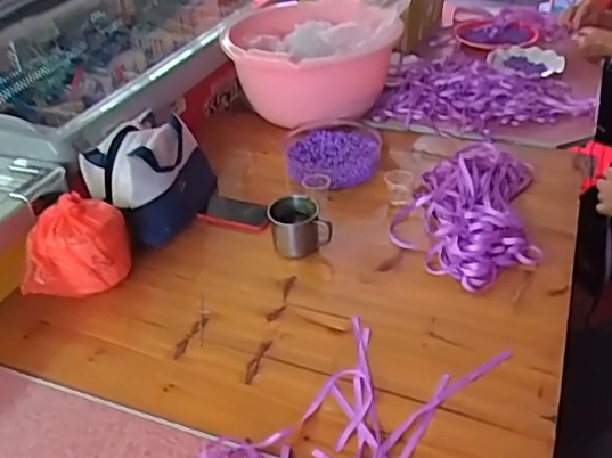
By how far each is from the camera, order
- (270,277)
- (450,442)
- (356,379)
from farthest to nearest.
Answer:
(270,277) > (356,379) > (450,442)

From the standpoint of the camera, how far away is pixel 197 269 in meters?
1.052

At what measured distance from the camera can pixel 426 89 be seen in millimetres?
1454

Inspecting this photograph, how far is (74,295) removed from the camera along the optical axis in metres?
0.979

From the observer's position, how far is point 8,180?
1107 mm

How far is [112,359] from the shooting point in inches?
35.45

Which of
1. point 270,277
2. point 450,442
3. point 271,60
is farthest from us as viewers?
point 271,60

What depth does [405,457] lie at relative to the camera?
0.732 metres

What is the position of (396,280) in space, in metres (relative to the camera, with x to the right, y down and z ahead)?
(0.139, 0.080, 0.985)

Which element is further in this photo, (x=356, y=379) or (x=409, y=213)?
(x=409, y=213)

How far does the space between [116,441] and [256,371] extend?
0.195 meters

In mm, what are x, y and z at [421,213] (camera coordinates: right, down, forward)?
(199, -27, 1101)

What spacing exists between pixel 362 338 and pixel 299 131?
60.0cm

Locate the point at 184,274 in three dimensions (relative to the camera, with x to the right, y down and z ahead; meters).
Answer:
(-0.200, 0.074, 1.043)

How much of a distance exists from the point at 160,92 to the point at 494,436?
3.168 ft

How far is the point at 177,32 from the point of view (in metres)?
2.107

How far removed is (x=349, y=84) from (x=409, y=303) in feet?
1.727

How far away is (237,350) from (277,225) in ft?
0.706

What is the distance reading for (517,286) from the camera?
95.0 cm

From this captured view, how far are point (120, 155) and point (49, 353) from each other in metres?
0.334

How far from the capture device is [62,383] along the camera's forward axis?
0.869 metres

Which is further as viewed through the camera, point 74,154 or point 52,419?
point 74,154
